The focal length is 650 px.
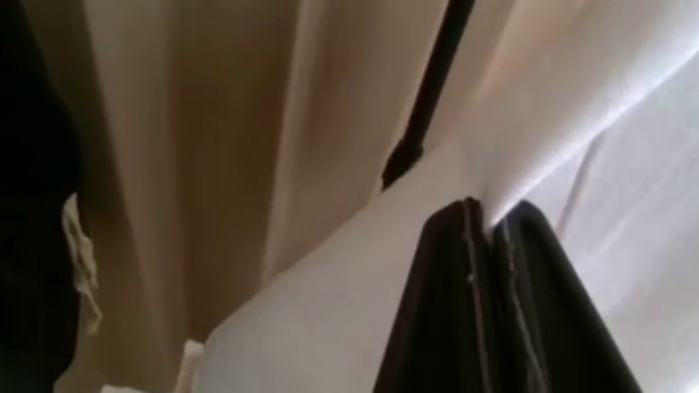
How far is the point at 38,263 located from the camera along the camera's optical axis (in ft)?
1.170

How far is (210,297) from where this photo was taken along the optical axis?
1094 mm

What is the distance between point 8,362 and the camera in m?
0.334

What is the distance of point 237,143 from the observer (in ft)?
2.654

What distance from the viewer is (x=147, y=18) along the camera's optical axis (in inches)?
24.09

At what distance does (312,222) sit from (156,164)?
0.297m

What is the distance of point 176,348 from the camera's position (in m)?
1.129

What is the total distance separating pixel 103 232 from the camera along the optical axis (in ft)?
2.564

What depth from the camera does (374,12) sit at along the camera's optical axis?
0.742m

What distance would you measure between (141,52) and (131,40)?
0.017 m

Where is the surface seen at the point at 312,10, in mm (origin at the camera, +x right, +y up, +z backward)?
(-35, 193, -695)

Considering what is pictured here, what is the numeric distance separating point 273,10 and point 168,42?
0.106 meters

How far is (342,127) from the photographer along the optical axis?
34.48 inches

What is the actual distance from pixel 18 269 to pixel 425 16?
576 millimetres

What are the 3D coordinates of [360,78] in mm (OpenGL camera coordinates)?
(16, 147, -817)

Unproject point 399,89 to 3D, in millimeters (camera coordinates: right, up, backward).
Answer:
(70, 143, -876)

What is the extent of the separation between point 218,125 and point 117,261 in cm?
22.3

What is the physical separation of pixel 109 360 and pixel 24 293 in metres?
0.820
